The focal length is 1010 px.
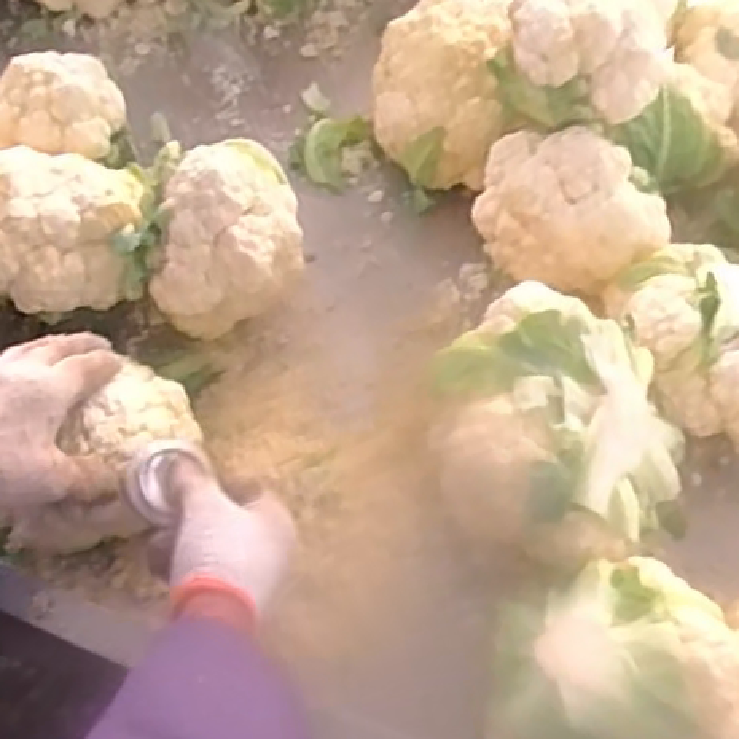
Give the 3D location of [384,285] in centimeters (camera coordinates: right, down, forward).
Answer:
(1.3, -7.2, 88.0)

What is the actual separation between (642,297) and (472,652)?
11.26 inches

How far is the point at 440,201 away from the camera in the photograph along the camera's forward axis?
3.060 feet

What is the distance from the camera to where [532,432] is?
0.653 metres

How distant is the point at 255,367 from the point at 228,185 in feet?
0.518

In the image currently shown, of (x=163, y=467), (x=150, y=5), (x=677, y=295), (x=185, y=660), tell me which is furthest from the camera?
(x=150, y=5)

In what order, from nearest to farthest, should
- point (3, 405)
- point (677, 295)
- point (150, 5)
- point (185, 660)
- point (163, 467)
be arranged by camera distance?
point (185, 660) → point (3, 405) → point (163, 467) → point (677, 295) → point (150, 5)

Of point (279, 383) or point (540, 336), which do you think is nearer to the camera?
point (540, 336)

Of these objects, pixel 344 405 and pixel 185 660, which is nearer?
pixel 185 660

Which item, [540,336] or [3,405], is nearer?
[3,405]

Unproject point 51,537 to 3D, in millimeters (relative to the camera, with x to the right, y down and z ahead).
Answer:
(-223, 118, 694)

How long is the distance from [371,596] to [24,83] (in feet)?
1.698

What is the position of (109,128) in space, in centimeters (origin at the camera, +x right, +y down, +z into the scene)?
(-22.8, -21.1, 87.6)

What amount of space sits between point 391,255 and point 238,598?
40.8 centimetres

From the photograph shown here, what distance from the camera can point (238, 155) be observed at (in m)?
0.763

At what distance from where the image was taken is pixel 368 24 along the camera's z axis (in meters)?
1.090

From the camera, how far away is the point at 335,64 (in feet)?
3.442

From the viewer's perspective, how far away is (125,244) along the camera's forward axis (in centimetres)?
76.8

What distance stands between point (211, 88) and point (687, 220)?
477mm

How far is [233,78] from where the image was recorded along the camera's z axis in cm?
102.9

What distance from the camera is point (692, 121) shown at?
890mm

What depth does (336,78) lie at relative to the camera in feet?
3.390

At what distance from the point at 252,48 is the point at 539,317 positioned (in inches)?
20.74
